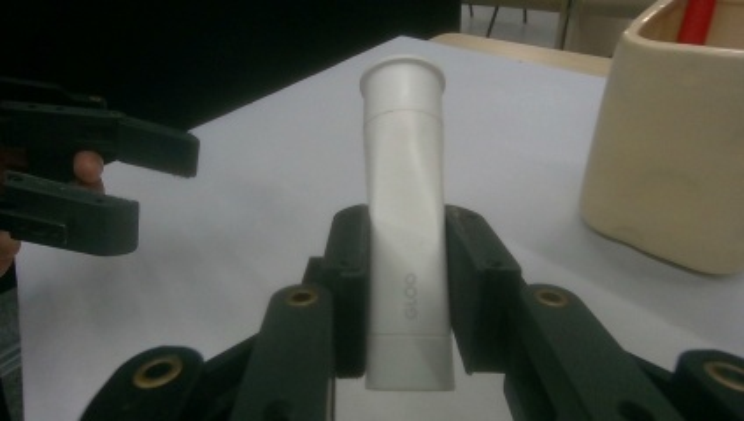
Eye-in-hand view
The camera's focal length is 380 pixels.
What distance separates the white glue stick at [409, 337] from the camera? about 0.076 m
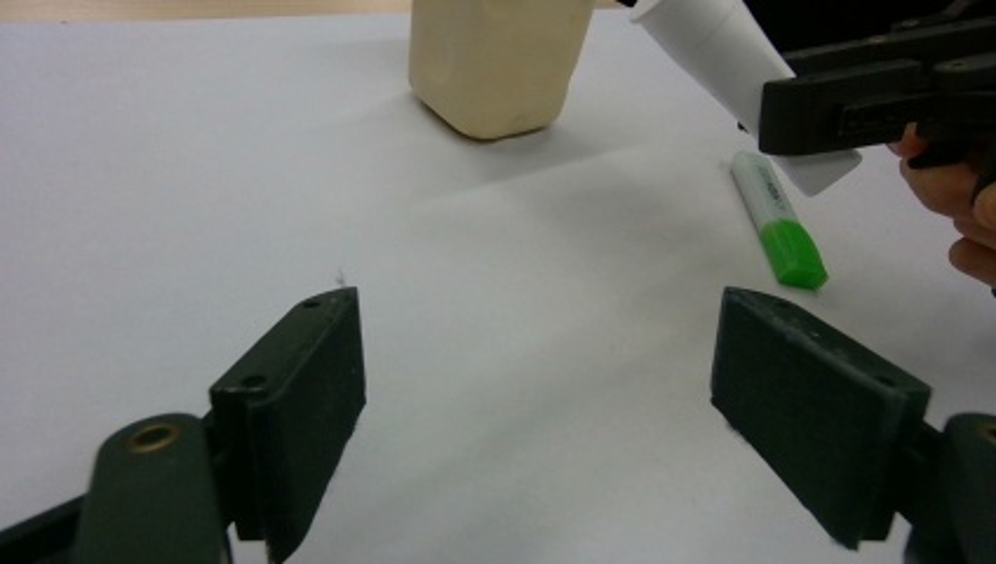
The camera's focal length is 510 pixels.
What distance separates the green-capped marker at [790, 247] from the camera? about 0.275 m
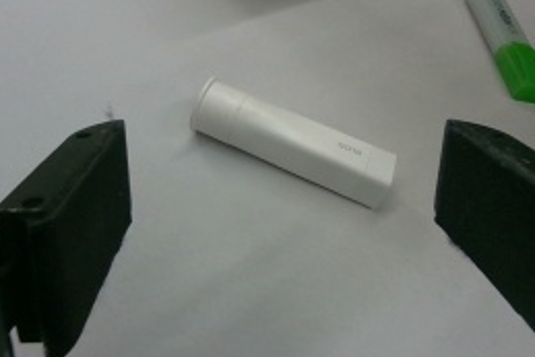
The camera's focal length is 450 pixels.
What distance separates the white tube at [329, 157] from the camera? about 0.188 m
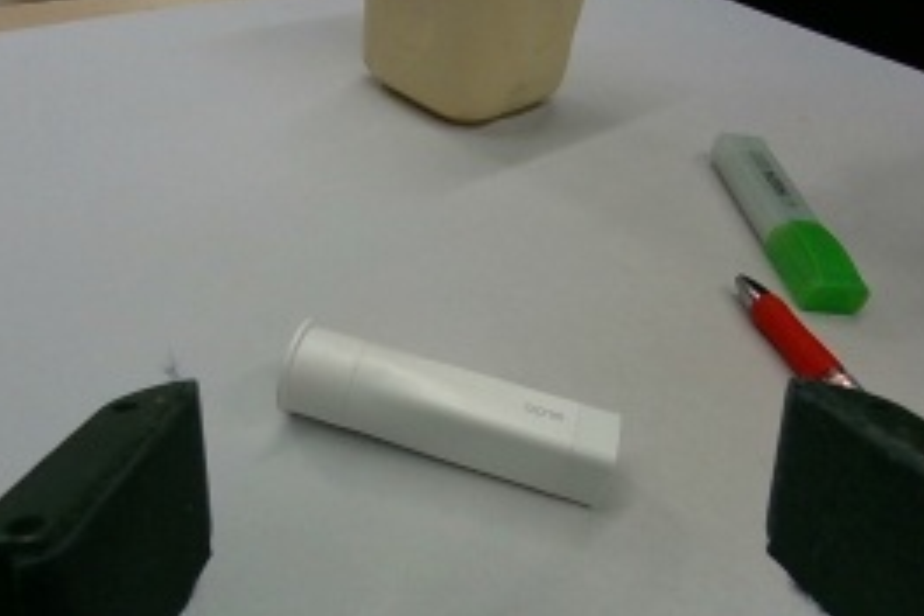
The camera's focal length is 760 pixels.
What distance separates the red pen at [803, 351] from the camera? about 0.248 m
